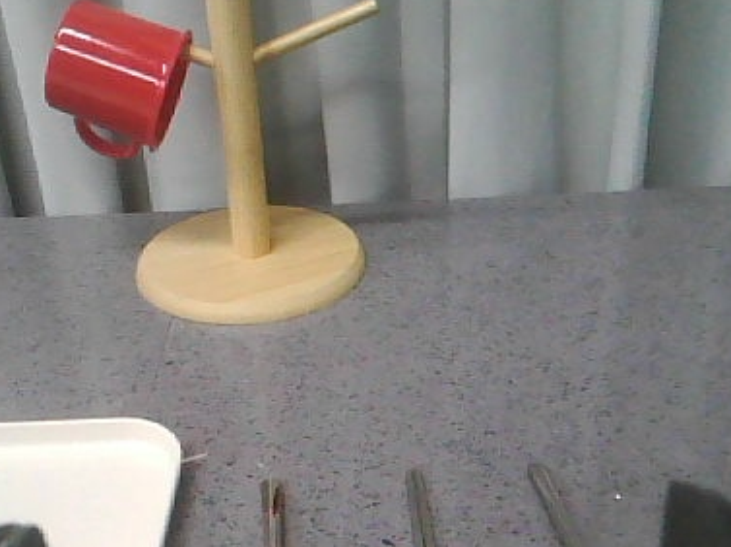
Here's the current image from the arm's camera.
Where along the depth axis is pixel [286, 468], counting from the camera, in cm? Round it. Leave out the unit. 45
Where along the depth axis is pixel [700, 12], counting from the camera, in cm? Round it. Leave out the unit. 69
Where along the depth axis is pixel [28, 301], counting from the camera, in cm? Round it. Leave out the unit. 60
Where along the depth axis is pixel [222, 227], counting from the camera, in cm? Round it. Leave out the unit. 66
